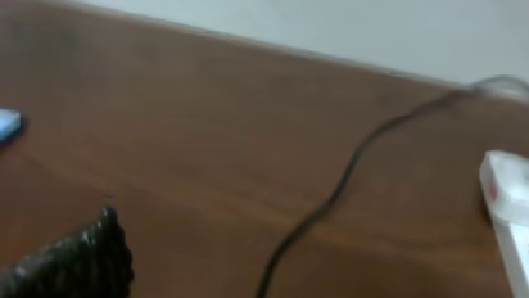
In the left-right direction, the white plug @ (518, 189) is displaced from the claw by 0.15 metres to the right.
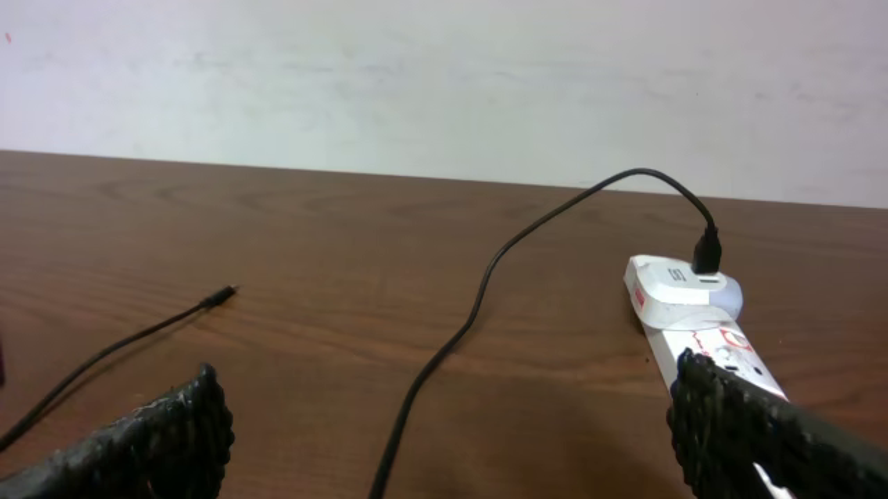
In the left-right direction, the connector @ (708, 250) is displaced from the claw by 0.19 metres to the right.
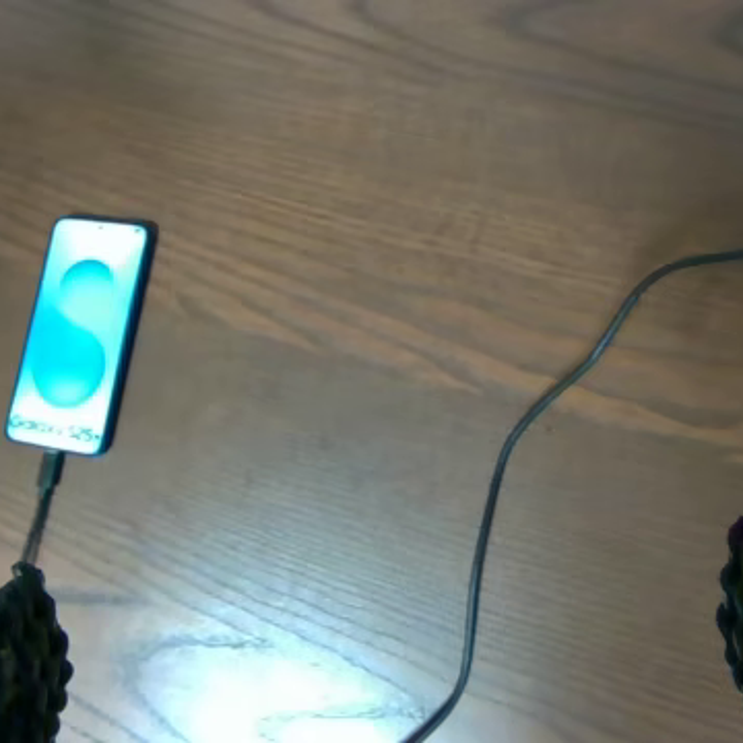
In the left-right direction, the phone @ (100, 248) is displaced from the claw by 0.18 metres to the left.
